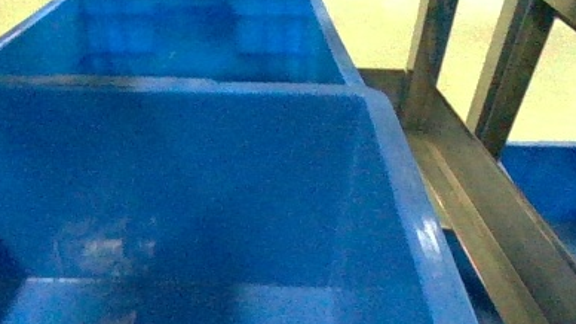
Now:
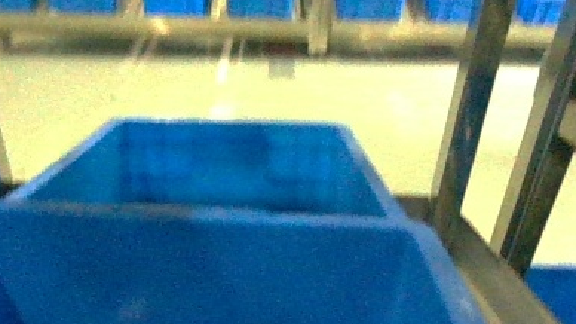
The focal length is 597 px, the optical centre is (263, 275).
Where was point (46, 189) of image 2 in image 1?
out of view
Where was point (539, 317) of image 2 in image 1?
[504, 191]
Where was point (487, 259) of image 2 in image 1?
[460, 134]
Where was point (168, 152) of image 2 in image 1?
[129, 25]
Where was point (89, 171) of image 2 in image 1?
[41, 46]
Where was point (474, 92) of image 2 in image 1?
out of view
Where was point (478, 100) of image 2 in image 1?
out of view
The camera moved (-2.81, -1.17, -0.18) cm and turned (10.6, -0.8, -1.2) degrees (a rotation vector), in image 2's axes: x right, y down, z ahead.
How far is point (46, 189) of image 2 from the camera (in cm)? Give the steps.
Same point in image 1: out of view, so can't triangulate
Estimated depth ≈ 55.6 cm
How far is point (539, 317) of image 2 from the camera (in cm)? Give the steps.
Same point in image 1: (504, 191)
Lens distortion: small
Without the rotation = (504, 191) rotated by (-10.6, 0.8, 1.2) degrees = (512, 307)
Disparity in x = 512 − 539 = -27 px
Pixels from centre = 512 − 263 = 249 px
Depth = (focal length × move right − pixels from centre × move ahead) ÷ disparity = (597 × (-2.81) − 249 × (-0.18)) ÷ (-27) = (-1677.57 − (-44.82)) ÷ (-27) = -1632.75 ÷ (-27) = 60.5 cm
